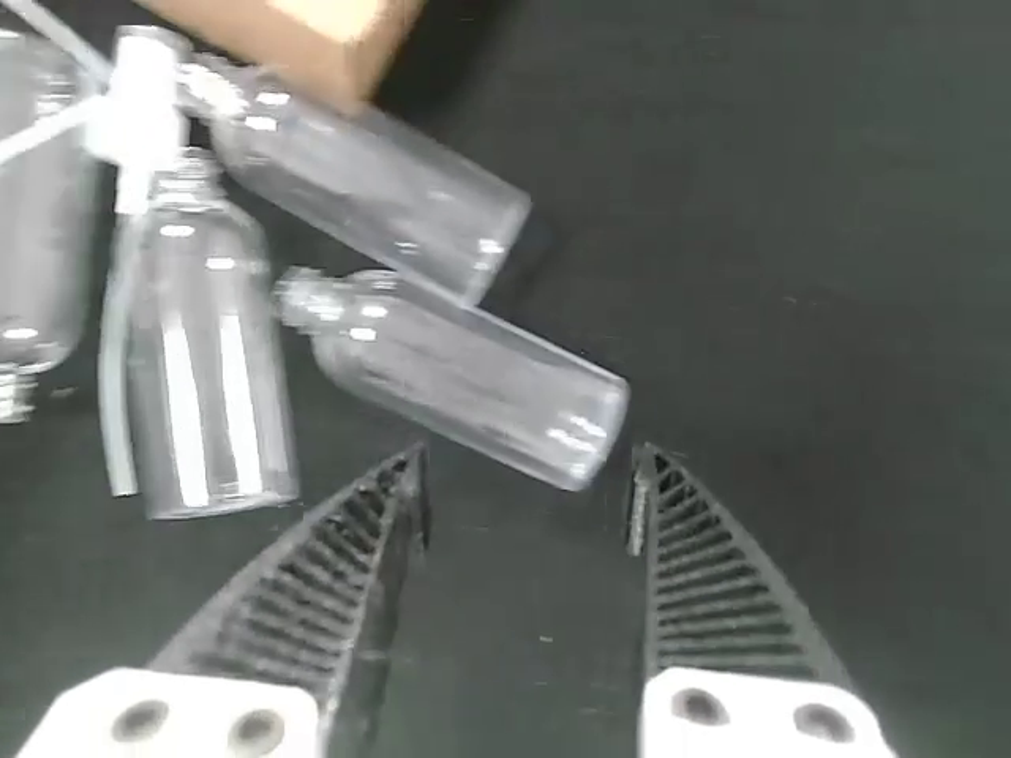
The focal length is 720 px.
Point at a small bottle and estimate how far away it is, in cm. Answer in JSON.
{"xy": [206, 375], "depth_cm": 20.8}
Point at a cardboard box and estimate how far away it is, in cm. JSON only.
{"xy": [332, 48], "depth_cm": 20.2}
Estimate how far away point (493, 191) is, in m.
0.220
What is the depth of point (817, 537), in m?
0.263
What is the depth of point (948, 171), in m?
0.280
